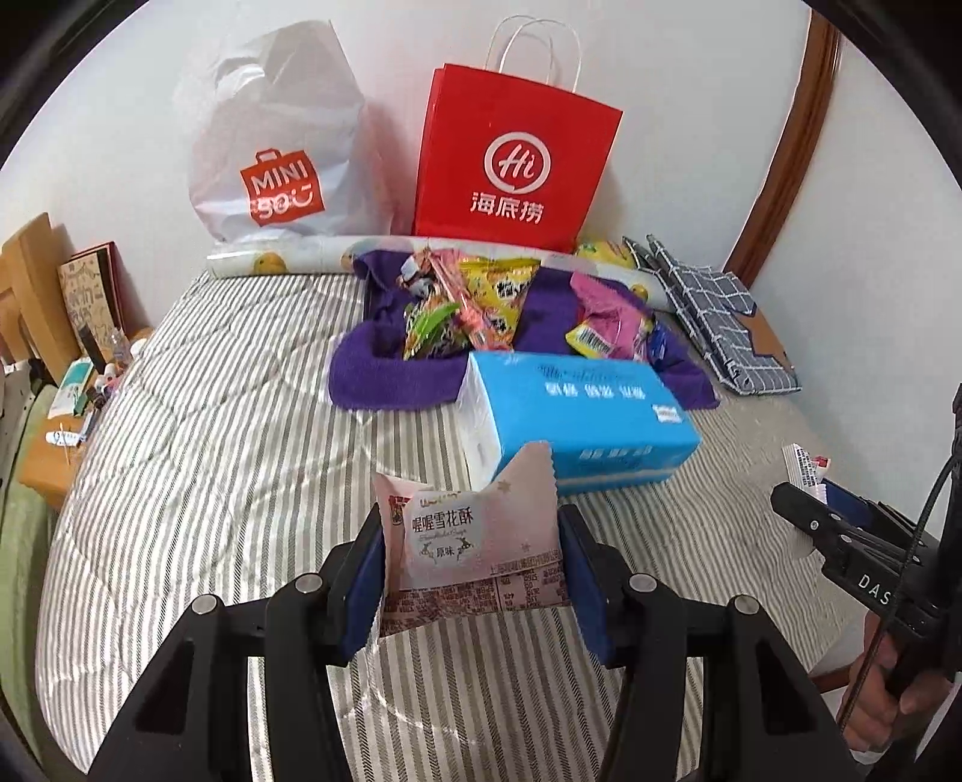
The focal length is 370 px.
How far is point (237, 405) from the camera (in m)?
0.240
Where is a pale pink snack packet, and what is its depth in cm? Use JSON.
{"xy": [459, 552], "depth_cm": 9.5}
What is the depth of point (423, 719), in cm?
13.2
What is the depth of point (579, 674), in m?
0.159
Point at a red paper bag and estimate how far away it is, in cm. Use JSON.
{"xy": [512, 153], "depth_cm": 36.5}
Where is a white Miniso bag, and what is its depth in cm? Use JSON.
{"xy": [285, 156], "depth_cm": 28.2}
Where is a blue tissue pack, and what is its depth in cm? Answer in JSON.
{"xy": [612, 424], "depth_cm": 21.2}
